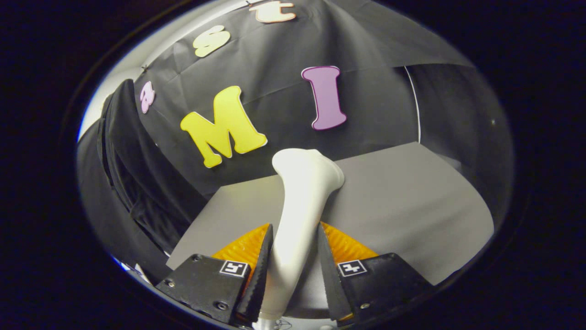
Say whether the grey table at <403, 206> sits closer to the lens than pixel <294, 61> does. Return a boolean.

true

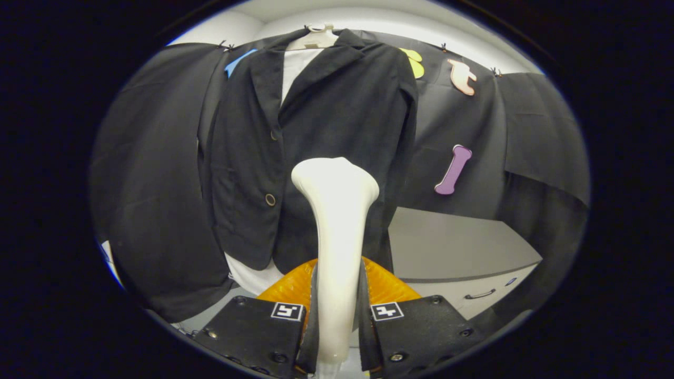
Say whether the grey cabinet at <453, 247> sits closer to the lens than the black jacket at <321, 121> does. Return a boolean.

false

